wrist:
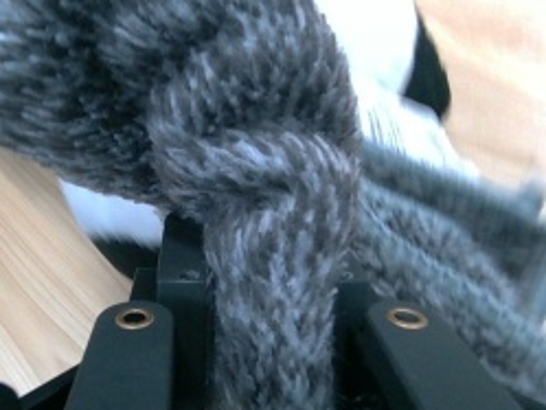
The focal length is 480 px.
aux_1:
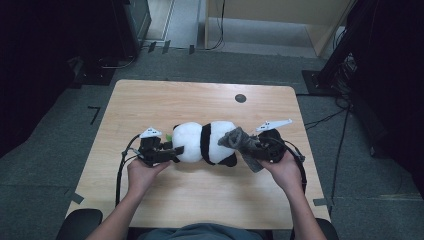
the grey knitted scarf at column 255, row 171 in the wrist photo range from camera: 7.5 cm
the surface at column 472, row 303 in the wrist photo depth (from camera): 12.7 cm
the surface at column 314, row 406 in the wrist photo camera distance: 7.3 cm
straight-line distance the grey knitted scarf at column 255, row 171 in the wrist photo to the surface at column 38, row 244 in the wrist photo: 21.1 cm
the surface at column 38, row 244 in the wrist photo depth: 24.4 cm
